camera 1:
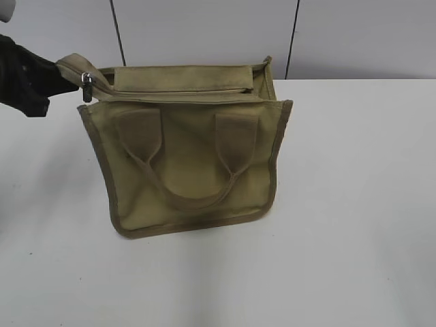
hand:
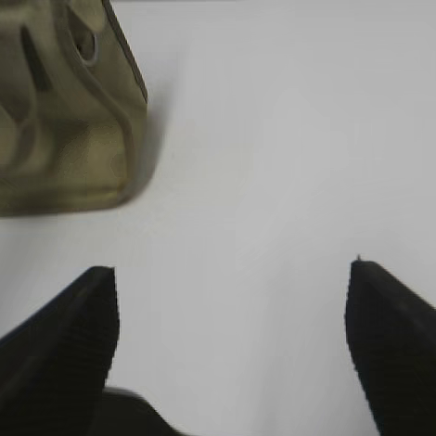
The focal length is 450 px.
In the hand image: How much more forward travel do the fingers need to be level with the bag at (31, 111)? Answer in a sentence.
It's 29.3 cm.

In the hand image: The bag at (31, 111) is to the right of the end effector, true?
Nope

